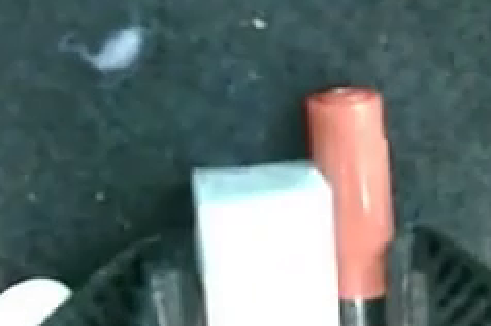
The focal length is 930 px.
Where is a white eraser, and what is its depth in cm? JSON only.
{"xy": [265, 217], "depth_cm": 11.4}
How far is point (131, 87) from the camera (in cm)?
12.5
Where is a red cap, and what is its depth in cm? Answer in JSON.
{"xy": [347, 120], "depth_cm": 12.5}
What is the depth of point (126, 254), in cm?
11.9
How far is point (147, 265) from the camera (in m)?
0.116
